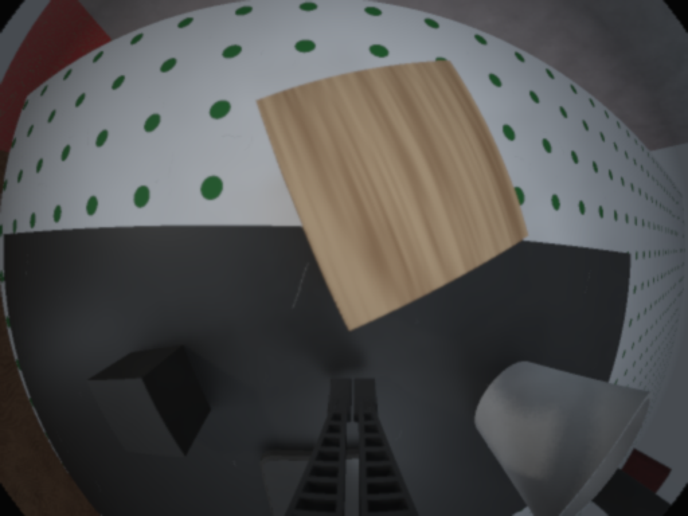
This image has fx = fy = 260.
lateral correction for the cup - right
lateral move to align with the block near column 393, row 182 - right by 0.8cm
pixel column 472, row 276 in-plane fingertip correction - right by 6.2cm and up by 4.0cm
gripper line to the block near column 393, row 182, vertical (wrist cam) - up by 8.8cm
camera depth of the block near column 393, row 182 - 5.4cm
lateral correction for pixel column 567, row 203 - right
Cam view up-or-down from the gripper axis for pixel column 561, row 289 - up
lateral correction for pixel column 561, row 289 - right
